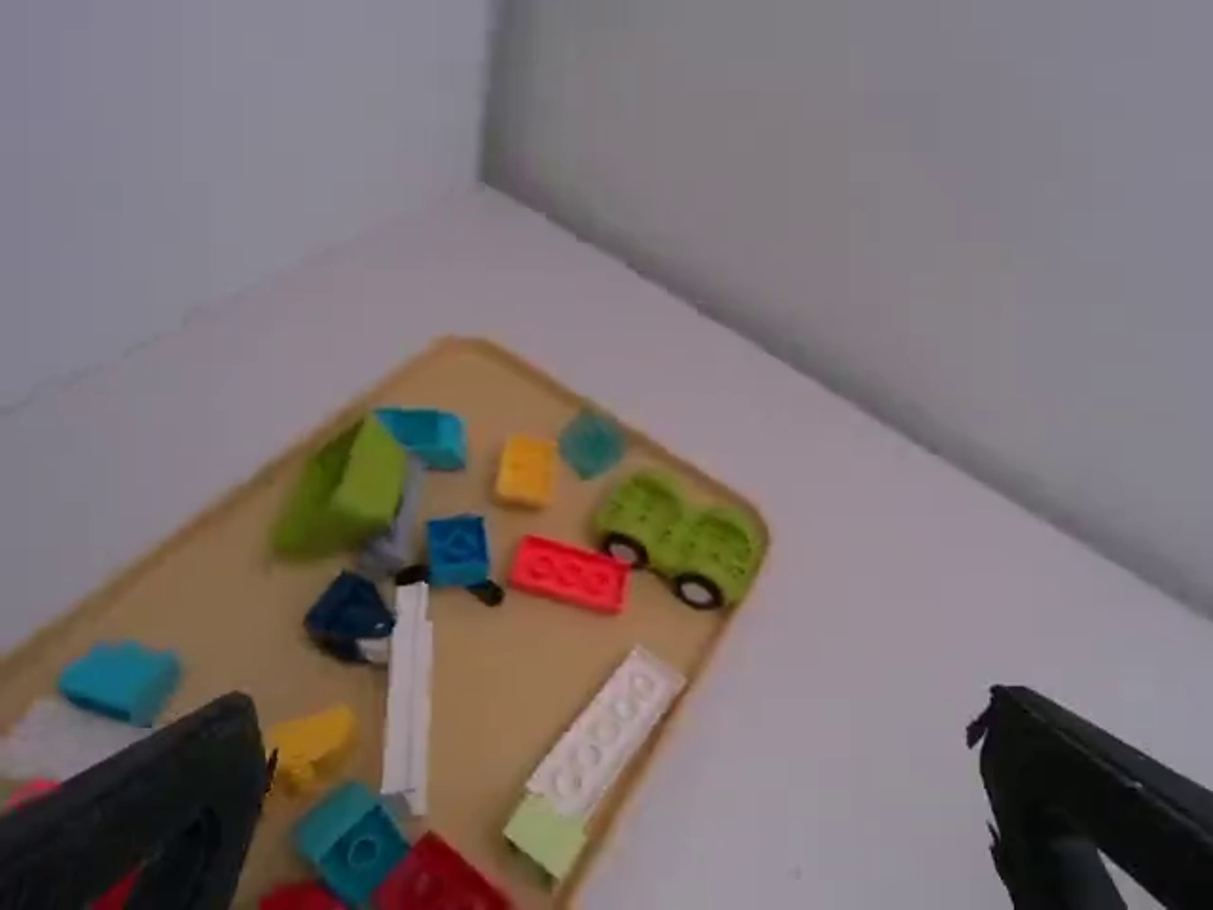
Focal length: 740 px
i need the depth for the red brick at pixel (567, 573)
Use centimetres.
42.2
How much is the width of the yellow brick at pixel (525, 471), in centimetres?
3.5
What's the range from the camera to the yellow brick at pixel (525, 471), in centimetres?
44.6
